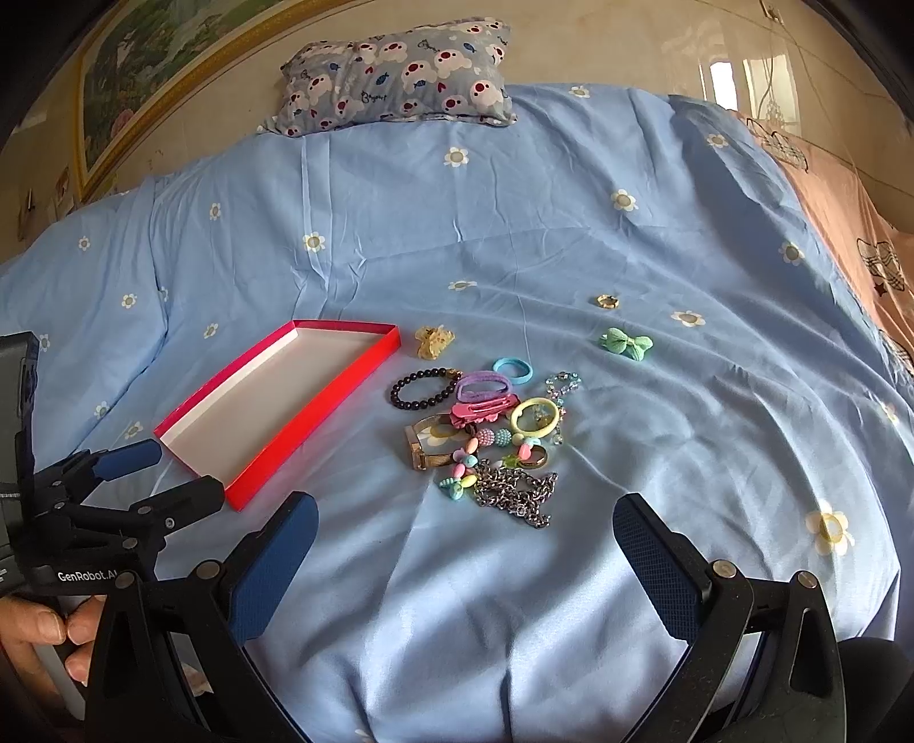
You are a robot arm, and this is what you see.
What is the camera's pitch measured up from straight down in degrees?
57
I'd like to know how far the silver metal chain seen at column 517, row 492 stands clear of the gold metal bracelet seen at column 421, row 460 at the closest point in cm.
2.1
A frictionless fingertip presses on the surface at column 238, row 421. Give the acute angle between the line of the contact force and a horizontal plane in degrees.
88
